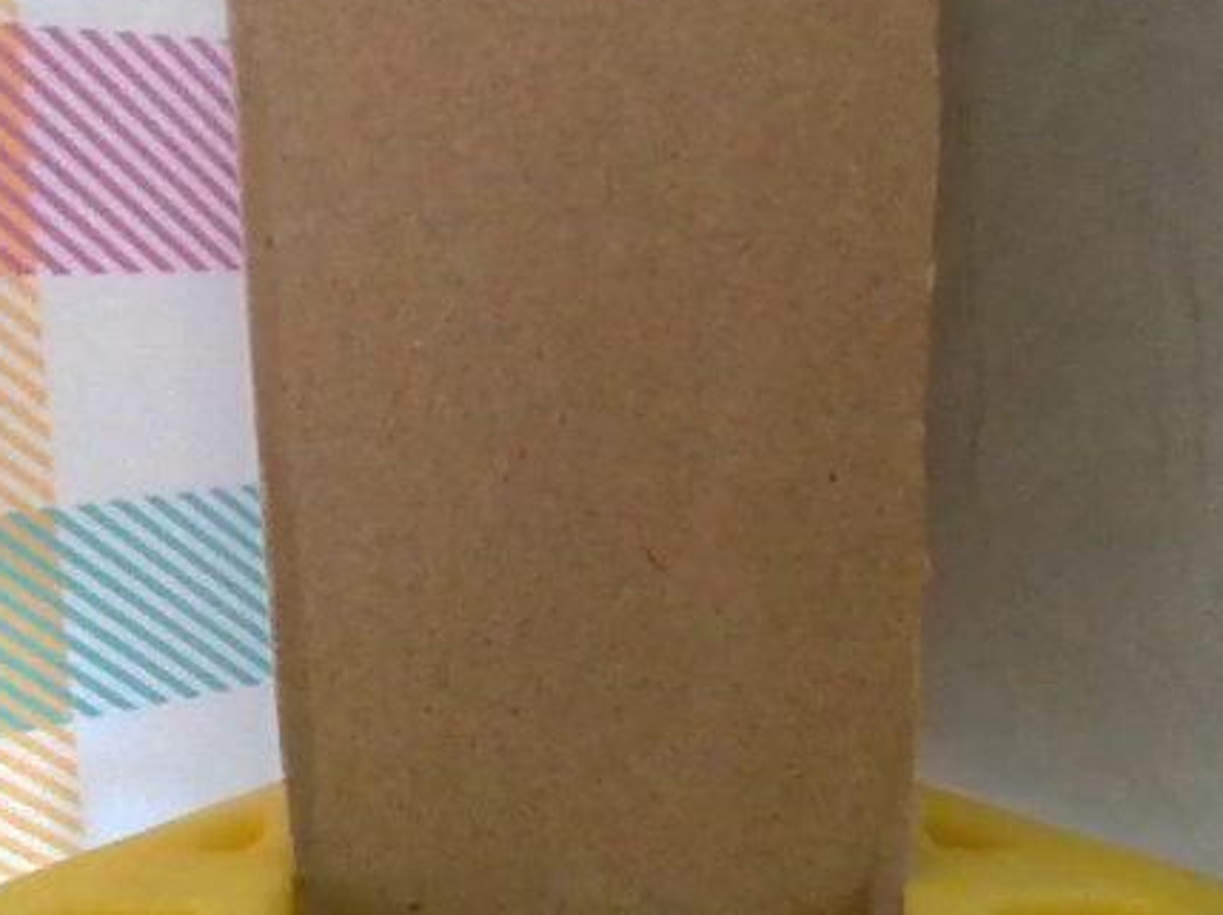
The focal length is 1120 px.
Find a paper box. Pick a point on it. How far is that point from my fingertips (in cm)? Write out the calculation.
Where the fingertips would meet: at (594, 840), depth ≈ 9.3 cm
Paper box: at (597, 357), depth ≈ 6.7 cm
Ahead = object depth − fingertip depth = 6.7 − 9.3 = -2.6 cm
Right of the fingertips ≈ 0.0 cm
Down from the fingertips ≈ -3.9 cm
Total distance = √(ahead² + right² + down²) = √((-2.6)² + 0.0² + (-3.9)²) = 4.7 cm
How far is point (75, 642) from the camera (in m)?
0.43
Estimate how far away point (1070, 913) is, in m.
0.07
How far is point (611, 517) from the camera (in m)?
0.07
